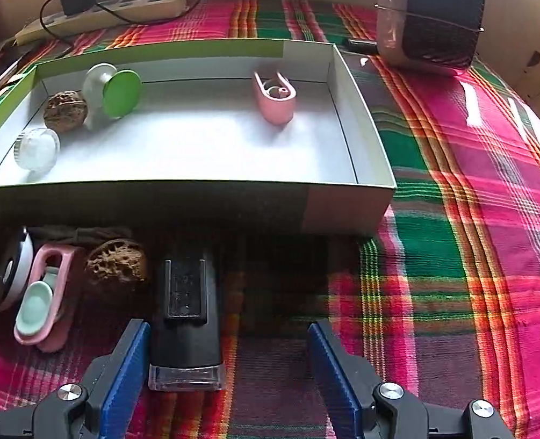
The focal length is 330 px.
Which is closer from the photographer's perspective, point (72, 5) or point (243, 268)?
point (243, 268)

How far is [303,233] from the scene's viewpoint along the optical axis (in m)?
0.151

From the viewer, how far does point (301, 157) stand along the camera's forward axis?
187mm

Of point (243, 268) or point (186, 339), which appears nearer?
point (186, 339)

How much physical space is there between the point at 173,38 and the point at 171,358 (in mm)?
324

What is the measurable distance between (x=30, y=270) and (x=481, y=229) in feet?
0.764

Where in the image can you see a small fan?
(431, 7)

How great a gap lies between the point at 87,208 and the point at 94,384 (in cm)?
9.0

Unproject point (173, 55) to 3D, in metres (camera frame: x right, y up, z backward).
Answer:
(-0.068, 0.124, -0.218)

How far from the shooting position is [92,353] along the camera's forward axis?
11.1cm

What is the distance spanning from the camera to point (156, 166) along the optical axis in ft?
0.579

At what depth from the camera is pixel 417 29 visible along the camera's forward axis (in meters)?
0.243

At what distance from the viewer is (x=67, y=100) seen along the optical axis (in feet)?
0.585

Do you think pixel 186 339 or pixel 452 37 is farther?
pixel 452 37

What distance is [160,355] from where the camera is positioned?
9.8 centimetres

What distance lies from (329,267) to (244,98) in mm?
137

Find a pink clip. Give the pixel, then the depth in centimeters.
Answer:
(275, 101), 19.3 centimeters

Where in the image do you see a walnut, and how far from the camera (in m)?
[65, 112], 0.178 m

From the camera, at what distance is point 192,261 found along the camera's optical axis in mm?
120

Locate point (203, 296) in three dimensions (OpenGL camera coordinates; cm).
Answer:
(-2.3, -2.7, -11.1)

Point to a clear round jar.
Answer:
[37,149]
